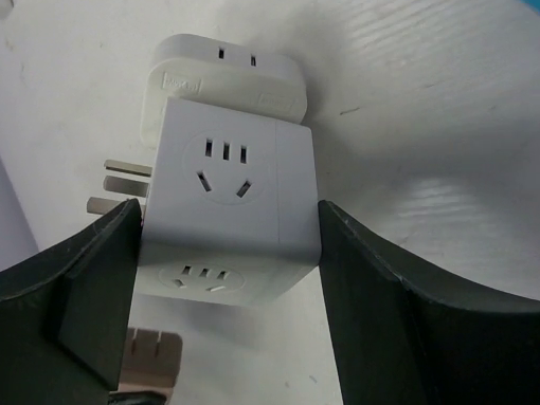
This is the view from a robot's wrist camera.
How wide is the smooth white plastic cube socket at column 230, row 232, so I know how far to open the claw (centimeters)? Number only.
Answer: 5.5
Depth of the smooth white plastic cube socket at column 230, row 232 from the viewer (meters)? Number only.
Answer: 0.126
